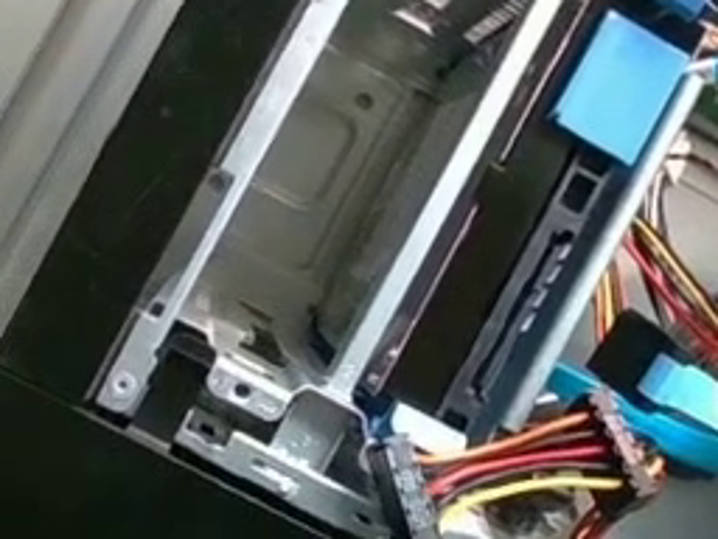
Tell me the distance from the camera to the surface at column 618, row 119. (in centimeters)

23.2 cm

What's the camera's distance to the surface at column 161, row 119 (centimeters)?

20.4 cm

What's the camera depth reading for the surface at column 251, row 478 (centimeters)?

21.6 cm

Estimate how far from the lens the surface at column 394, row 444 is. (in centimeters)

20.8 cm

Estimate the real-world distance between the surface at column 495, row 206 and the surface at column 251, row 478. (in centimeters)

7.5 cm

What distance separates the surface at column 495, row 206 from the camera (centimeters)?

23.4 cm

